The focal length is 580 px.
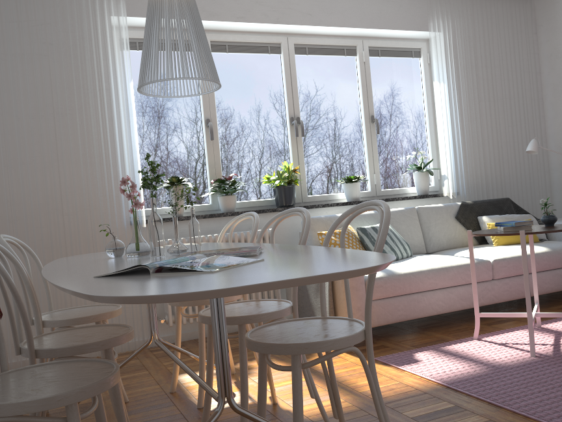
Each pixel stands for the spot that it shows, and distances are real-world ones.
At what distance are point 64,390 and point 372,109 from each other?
435 centimetres

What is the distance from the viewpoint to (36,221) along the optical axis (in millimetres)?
3934

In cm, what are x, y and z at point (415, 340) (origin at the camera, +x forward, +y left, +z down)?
(370, -87, 83)

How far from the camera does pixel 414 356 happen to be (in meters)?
3.29

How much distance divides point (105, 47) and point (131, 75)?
0.26 meters

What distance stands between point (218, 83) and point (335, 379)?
3.73 ft

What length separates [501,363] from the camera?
9.87ft

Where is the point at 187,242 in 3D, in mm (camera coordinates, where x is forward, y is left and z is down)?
(4224, 682, 230)

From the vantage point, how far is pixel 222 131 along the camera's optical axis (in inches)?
190

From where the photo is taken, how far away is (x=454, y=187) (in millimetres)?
5302

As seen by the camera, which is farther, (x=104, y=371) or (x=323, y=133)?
(x=323, y=133)

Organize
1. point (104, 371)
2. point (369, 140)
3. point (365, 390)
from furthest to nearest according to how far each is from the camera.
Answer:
point (369, 140), point (365, 390), point (104, 371)

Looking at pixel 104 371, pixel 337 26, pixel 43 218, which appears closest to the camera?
pixel 104 371

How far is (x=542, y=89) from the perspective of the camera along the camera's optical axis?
19.3ft

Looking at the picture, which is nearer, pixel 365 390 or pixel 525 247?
pixel 365 390

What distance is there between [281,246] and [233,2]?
2998mm

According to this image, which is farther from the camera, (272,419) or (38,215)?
(38,215)

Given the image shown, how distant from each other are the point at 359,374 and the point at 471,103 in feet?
10.9

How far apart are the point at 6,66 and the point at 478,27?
4116 mm

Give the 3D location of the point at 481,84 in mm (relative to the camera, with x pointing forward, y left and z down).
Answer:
(5487, -1912, -1204)

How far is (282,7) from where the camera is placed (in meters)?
4.79

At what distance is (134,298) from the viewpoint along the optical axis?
3.74 ft

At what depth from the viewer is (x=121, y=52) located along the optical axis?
418 cm
